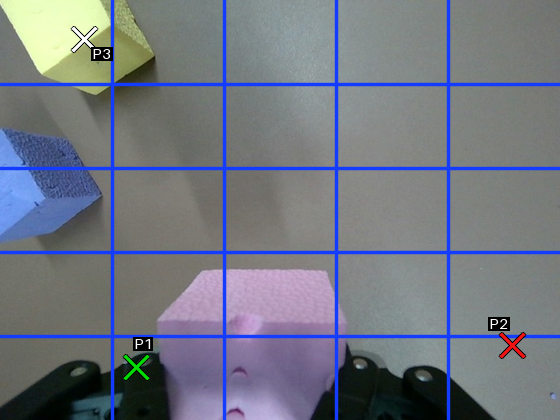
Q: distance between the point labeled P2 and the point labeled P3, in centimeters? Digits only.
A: 39.1
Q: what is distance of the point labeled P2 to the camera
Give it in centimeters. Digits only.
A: 27.4
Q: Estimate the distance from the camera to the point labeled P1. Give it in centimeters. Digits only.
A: 9.5
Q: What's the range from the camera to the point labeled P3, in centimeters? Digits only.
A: 22.1
